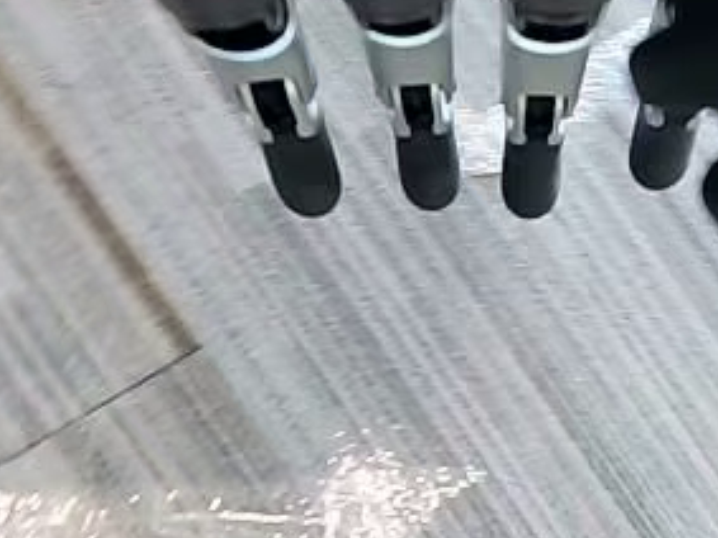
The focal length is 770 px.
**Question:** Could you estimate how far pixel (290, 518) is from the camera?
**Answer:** approx. 565 mm

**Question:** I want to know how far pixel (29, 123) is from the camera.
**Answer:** approx. 619 mm

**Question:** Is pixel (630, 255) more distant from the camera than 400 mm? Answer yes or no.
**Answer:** yes

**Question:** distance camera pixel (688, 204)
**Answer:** approx. 625 mm

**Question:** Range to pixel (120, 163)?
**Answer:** approx. 617 mm

